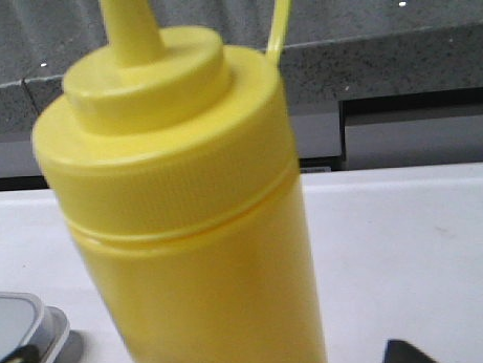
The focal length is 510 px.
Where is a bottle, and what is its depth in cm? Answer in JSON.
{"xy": [165, 149], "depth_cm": 10.1}
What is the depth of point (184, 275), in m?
0.12
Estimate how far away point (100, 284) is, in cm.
13.1
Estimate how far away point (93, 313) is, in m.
0.31
